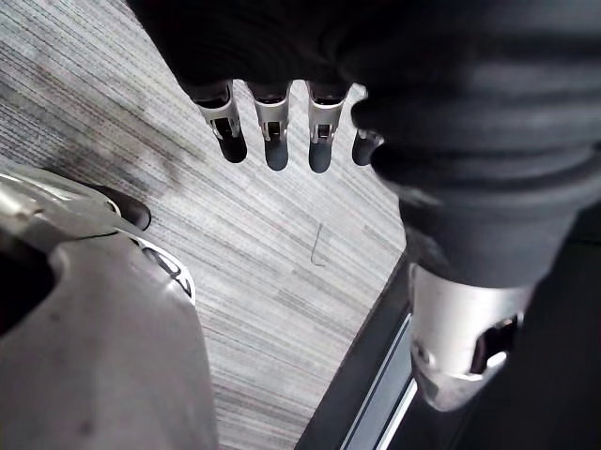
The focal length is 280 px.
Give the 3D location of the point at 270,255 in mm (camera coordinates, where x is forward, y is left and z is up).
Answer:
(639, 85, -49)

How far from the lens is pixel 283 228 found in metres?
0.644

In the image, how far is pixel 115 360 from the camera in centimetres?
9.8

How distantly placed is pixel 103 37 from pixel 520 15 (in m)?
0.625

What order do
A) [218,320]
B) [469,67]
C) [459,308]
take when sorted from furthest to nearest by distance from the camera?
[218,320] > [459,308] > [469,67]

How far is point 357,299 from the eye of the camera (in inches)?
29.96

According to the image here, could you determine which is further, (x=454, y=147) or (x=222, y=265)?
(x=222, y=265)

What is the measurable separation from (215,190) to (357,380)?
0.563 metres

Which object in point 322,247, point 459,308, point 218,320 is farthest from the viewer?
point 322,247

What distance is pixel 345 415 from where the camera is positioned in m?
0.678

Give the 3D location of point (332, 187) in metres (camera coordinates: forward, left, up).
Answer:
(0.686, -0.059, 0.113)

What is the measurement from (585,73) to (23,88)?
643 mm

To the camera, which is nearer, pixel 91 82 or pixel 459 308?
pixel 459 308

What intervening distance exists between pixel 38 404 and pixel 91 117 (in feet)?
1.782

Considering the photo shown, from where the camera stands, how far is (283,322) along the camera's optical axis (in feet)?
2.213

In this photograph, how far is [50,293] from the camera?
105 mm

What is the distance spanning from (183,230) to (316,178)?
0.311m

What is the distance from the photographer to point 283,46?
6.6 cm

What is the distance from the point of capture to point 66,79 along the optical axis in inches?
17.58

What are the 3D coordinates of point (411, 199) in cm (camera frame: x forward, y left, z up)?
(6.2, -2.3, 0.8)

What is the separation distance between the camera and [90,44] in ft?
1.486

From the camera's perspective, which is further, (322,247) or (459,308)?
(322,247)

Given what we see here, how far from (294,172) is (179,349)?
0.536 m
